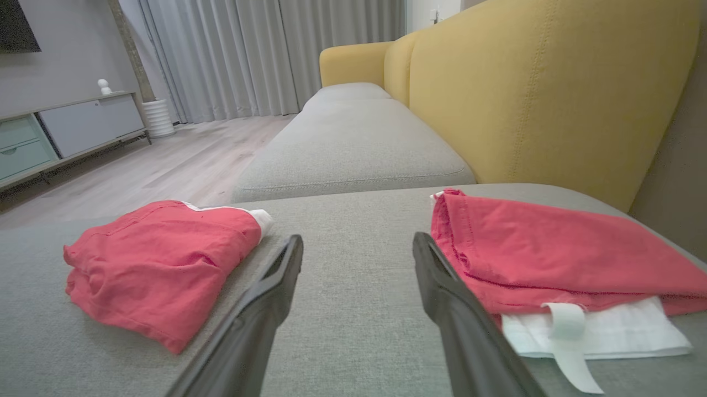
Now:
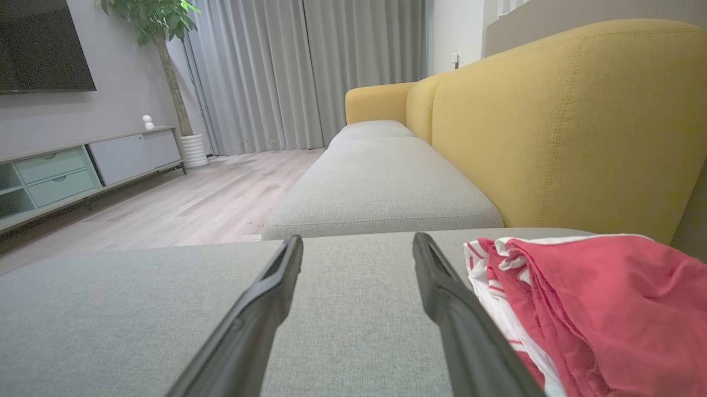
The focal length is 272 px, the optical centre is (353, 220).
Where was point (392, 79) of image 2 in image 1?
[369, 40]
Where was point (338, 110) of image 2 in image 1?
[313, 74]
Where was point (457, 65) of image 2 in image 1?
[436, 21]
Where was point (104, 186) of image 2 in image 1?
[61, 158]
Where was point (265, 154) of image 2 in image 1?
[237, 121]
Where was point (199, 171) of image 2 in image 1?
[166, 140]
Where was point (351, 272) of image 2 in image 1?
[315, 229]
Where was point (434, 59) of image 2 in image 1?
[413, 17]
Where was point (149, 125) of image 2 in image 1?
[106, 91]
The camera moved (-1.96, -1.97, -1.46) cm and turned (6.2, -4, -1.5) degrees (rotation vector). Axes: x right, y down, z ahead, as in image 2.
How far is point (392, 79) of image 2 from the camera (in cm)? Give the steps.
Same point in image 1: (369, 40)
Lens distortion: small
With the camera's turn undone = (369, 40) rotated by (-6.2, 4, 1.5) degrees = (391, 79)
Disparity in x = 391 - 392 = -1 px, too small to triangulate
Estimated depth: about 330.5 cm
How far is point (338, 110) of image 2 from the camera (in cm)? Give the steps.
Same point in image 1: (313, 74)
Lens distortion: small
With the camera's turn undone = (313, 74) rotated by (-6.2, 4, 1.5) degrees = (337, 110)
Disparity in x = 337 - 338 = -1 px, too small to triangulate
Estimated depth: about 349.1 cm
